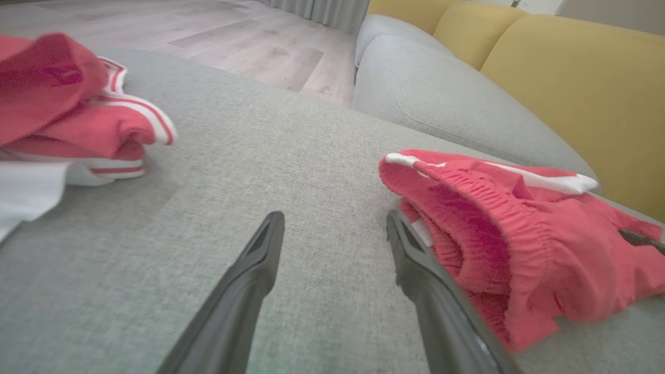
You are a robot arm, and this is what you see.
The jersey seen at x=59, y=102 has a depth from the camera of 10.8 centimeters.
The camera's distance to the point at x=318, y=154 is greater than its distance to the point at x=333, y=277 by 8.1 centimeters.
The distance from the camera to the point at x=335, y=40 is 258.8 centimeters.
Relative to the camera, the point at x=134, y=156 is deeper than the point at x=74, y=124 by 2.2 centimeters.
The point at x=53, y=177 and the point at x=520, y=97 differ in depth, and the closer of them is the point at x=53, y=177.
The segment joining the jersey seen at x=59, y=102 and the point at x=134, y=156 has a length of 3.5 centimeters.
distance from the point at x=520, y=97 to the point at x=335, y=40 is roughly 205.1 centimeters
